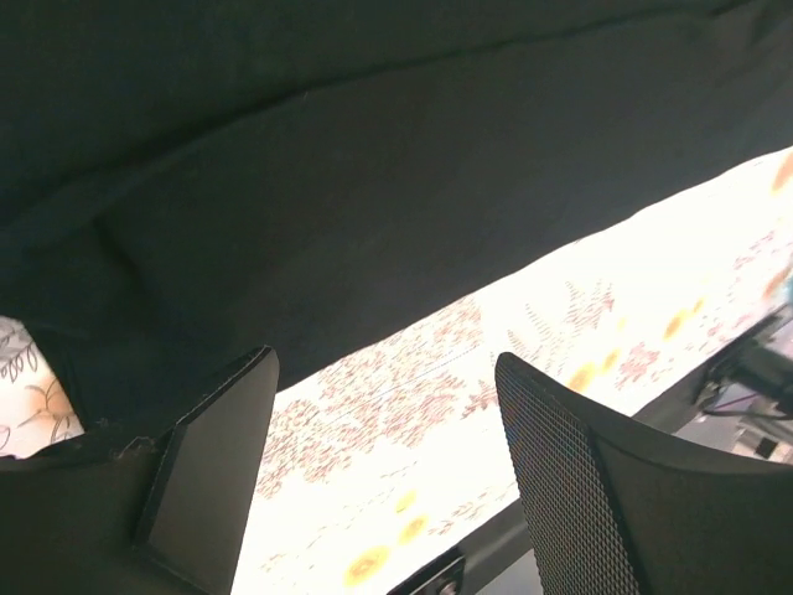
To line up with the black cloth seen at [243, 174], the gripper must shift left.
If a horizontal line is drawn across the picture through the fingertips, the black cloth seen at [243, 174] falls above it.
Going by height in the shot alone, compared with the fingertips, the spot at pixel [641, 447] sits lower.
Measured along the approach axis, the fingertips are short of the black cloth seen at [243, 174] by 5.1 cm.
